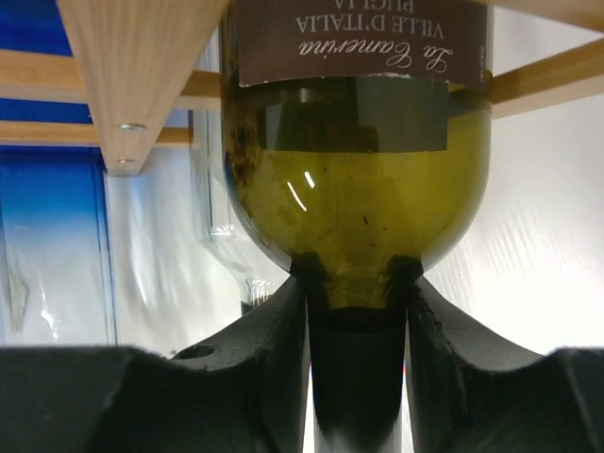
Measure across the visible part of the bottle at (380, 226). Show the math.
Physical span ≈ 6.4 cm
Edges: (243, 226), (468, 226)
Span in the image = 468 - 243 = 225 px
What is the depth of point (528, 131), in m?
0.24
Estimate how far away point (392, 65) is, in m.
0.09
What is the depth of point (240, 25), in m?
0.10
